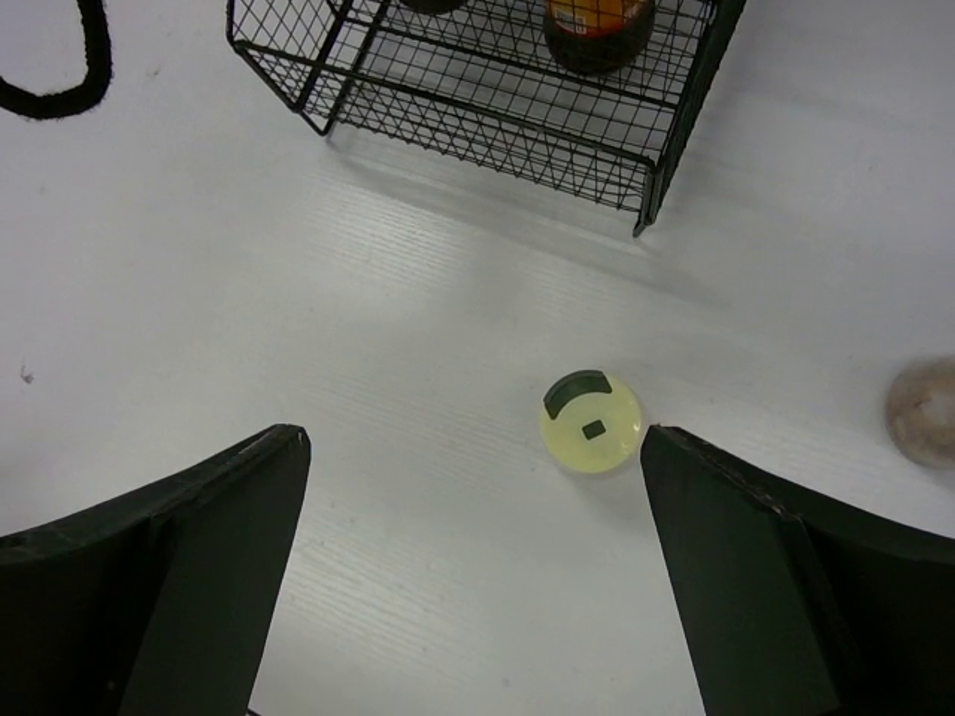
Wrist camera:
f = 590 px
Is the blurred pinkish cap to the gripper's left or to its right?
right

Measure the sideways offset of the yellow-green-capped bottle from the jaws. Report lengths in centimetres. Number only. Positive means right.
+5

If the end effector travels 9cm straight along where it's pointed, does it stop short of the blurred pinkish cap? True or false?
true

How far does the camera sit from the yellow-green-capped bottle? Report lengths in centimetres. Number only.
27

